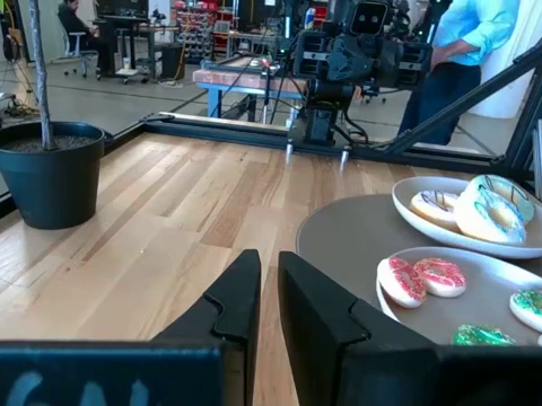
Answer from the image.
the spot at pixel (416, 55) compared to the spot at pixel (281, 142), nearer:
spot at pixel (416, 55)
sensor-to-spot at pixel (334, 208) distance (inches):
21.5
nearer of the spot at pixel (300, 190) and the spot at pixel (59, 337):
spot at pixel (59, 337)
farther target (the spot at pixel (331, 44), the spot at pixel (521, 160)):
spot at pixel (521, 160)
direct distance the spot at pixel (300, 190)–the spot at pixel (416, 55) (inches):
10.0
